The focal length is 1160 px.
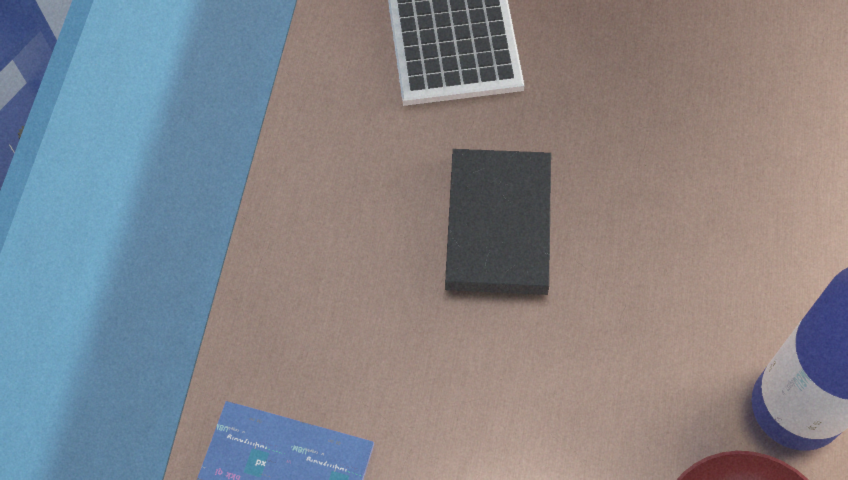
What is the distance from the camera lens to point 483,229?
115.3 cm

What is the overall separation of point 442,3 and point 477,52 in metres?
0.073

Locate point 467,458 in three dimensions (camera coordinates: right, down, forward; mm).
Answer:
(40, 203, 1080)

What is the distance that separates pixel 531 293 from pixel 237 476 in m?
0.331

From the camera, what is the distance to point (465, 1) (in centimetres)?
128.0

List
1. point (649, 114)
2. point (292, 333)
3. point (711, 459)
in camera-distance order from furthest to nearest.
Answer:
1. point (649, 114)
2. point (292, 333)
3. point (711, 459)

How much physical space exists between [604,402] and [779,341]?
18.2 cm

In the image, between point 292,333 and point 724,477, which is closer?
point 724,477

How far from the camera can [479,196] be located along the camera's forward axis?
1169 millimetres

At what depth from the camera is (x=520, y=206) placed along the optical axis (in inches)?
45.79

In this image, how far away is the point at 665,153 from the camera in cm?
121.0

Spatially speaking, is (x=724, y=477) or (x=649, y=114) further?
(x=649, y=114)

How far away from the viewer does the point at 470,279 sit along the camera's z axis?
1131 millimetres

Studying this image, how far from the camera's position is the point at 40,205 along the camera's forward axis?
1.046 meters

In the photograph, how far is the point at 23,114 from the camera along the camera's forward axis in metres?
2.055

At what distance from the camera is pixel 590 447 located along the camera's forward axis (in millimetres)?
1081

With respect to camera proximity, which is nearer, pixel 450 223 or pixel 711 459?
pixel 711 459

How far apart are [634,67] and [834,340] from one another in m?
0.469

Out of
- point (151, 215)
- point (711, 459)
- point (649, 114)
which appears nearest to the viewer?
point (711, 459)

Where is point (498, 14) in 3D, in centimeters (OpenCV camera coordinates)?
(8.1, -24.6, 126.8)

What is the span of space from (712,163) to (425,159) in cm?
29.7

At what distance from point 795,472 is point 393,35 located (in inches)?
23.94

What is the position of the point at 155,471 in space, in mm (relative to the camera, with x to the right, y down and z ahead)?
(-350, 302, 1519)
